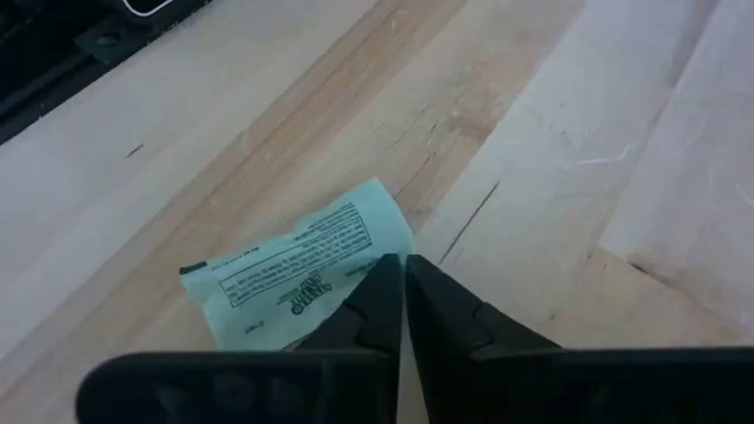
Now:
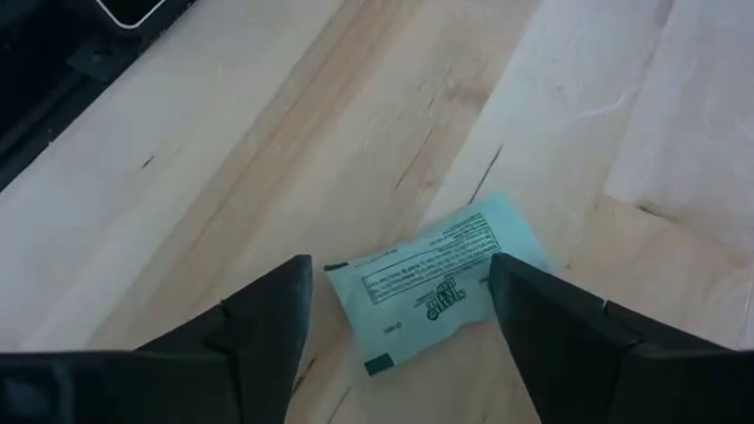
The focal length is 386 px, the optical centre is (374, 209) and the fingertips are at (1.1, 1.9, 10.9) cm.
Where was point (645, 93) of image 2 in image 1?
[649, 150]
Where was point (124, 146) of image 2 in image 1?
[114, 131]
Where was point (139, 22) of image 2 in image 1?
[153, 11]
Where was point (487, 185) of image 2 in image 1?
[478, 220]
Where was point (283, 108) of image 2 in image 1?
[281, 116]
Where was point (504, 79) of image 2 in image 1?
[509, 117]
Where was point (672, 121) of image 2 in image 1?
[674, 182]
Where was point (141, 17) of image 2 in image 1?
[156, 5]
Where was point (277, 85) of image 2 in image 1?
[279, 92]
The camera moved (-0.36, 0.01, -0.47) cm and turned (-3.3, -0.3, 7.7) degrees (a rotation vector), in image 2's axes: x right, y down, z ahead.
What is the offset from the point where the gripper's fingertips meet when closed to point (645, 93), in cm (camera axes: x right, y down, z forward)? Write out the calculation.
In image 1: (649, 150)
Lens distortion: small
Without the rotation = (649, 150) rotated by (3.3, 0.3, -7.7) degrees = (644, 90)
Shift in y = 90 − 93 = -3 px, too small to triangulate
Estimated depth ≈ 13.2 cm
Right of the camera = (x − centre x) × depth ÷ focal length = (645 − 374) × 13.2 ÷ 386 = 9.3 cm
Down from the camera = (y − centre y) × depth ÷ focal length = (93 − 209) × 13.2 ÷ 386 = -4.0 cm
Offset = (right, down, depth) − fingertips = (9.3, -4.0, 13.2) − (1.1, 1.9, 10.9) = (8.2, -5.9, 2.3) cm
Between the fingers? no
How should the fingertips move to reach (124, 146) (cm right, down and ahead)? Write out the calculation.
In image 1: (114, 131)
Lens distortion: small
Without the rotation = (114, 131) rotated by (3.3, 0.3, -7.7) degrees = (105, 144)
Shift in x = 105 − 124 = -19 px
Pixels from centre = 105 − 374 = -269 px
Depth = (focal length × move right − pixels from centre × move ahead) ÷ shift = (386 × (-0.36) − (-269) × (-0.47)) ÷ (-19) = (-138.96 − 126.43) ÷ (-19) = -265.39 ÷ (-19) = 14.0 cm
Right of the camera = (x − centre x) × depth ÷ focal length = (124 − 374) × 14.0 ÷ 386 = -9.1 cm
Down from the camera = (y − centre y) × depth ÷ focal length = (146 − 209) × 14.0 ÷ 386 = -2.3 cm
Offset = (right, down, depth) − fingertips = (-9.1, -2.3, 14.0) − (1.1, 1.9, 10.9) = (-10.2, -4.2, 3.1) cm
Between the fingers? no
